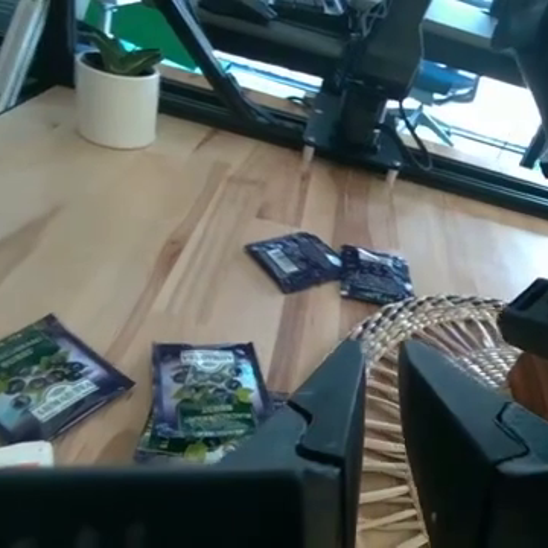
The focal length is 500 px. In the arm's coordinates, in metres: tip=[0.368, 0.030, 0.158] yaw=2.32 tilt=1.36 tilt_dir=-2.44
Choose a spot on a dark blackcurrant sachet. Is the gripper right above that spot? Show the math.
Dark blackcurrant sachet: pixel (299, 261)
Spot straight below the gripper: below the picture
Offset right in the picture ≈ -0.012 m
Offset up in the picture ≈ 0.276 m
Picture right, in the arm's axes = (cos(yaw), sin(yaw)) = (cos(2.32), sin(2.32)) = (-0.681, 0.732)
Picture up, in the arm's axes = (-sin(yaw), cos(yaw)) = (-0.732, -0.681)
Move = offset right × picture right + offset up × picture up = -0.012 × (-0.681, 0.732) + 0.276 × (-0.732, -0.681) = (-0.194, -0.197) m
New position = tip + move = (0.368, 0.030) + (-0.194, -0.197) = (0.174, -0.167) m
Distance to move = √((-0.194)² + (-0.197)²) = 0.276 m
Lined up (within 0.02 m)? 0.276 ≥ 0.02, so no
